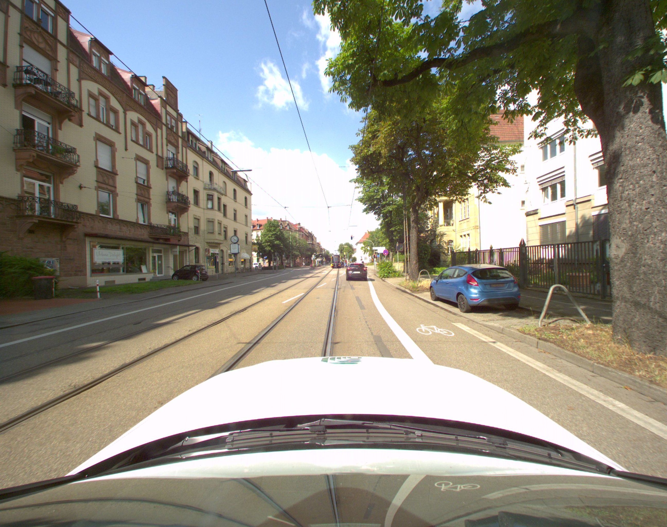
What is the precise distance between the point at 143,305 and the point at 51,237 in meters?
10.9

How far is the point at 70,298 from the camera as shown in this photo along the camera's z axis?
39.7 ft

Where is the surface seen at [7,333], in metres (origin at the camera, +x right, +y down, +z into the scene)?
(-8.26, 1.77, 6.23)

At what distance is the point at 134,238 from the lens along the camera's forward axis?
20024 mm

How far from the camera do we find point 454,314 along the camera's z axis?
25.5 ft

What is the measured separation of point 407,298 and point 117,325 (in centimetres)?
999

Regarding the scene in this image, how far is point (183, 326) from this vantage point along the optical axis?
6297 millimetres

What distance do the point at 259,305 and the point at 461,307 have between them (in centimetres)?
699

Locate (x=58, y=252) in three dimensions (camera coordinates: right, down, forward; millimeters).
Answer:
(-17240, -598, 15390)

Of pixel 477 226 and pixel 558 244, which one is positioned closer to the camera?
pixel 558 244

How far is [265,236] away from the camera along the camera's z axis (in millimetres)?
67406

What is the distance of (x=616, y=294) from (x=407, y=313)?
15.0ft

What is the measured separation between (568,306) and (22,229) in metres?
24.9

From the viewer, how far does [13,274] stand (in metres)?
12.0

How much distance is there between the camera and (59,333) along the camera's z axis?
238 inches

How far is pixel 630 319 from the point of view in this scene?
368 cm

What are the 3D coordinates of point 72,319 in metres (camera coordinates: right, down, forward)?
(-8.29, 1.76, 7.78)

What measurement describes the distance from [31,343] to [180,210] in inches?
996

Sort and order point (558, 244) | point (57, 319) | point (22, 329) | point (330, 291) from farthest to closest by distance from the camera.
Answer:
point (330, 291) > point (558, 244) > point (57, 319) > point (22, 329)

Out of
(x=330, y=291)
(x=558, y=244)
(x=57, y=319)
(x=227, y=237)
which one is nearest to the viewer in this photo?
(x=57, y=319)

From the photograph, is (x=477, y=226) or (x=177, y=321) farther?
(x=477, y=226)

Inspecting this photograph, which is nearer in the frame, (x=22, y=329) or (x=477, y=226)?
(x=22, y=329)

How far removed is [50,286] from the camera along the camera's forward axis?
1187 centimetres
